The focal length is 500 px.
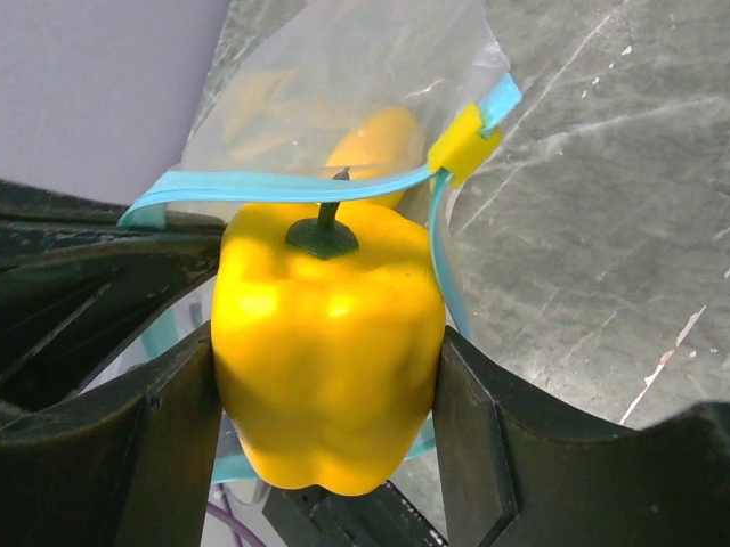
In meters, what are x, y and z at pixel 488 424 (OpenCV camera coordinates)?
(0.019, 0.024, 0.078)

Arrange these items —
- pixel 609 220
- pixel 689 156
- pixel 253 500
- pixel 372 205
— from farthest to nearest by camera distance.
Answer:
pixel 253 500, pixel 609 220, pixel 689 156, pixel 372 205

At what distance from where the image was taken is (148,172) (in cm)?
57.1

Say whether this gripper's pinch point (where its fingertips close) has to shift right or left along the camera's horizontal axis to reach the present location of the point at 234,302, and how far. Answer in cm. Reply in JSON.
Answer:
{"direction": "left", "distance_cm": 2.2}

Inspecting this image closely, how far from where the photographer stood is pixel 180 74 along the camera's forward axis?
0.538 metres

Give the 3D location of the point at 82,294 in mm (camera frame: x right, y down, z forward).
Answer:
(-83, 6, 142)

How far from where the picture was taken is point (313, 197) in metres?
0.124

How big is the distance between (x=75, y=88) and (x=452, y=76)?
37.4cm

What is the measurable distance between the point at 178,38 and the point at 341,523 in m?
0.500

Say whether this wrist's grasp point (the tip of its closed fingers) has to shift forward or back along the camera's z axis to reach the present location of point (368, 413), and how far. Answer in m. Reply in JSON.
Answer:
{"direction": "back", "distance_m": 0.026}

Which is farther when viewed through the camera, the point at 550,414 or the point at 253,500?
the point at 253,500

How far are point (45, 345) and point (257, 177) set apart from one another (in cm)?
8.1

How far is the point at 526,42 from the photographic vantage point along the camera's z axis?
31.1 centimetres

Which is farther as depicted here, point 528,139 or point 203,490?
point 528,139

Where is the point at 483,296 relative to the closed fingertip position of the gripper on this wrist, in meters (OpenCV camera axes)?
(0.086, -0.003, 0.177)

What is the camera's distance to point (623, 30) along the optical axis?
27.7 centimetres

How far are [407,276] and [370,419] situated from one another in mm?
37

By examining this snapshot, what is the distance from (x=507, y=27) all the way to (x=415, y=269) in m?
0.263

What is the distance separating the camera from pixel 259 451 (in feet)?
0.435

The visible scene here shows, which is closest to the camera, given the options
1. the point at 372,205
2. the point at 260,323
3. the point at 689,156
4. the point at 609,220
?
the point at 260,323

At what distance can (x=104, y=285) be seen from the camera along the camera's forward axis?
0.145 metres

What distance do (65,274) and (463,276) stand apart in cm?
25.0

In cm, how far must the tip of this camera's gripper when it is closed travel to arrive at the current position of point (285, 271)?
3.5

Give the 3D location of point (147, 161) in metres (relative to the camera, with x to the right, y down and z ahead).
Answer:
(-0.251, -0.130, 0.563)

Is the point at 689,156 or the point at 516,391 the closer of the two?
the point at 516,391

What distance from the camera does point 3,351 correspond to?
0.136 meters

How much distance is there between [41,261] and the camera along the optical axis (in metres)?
0.123
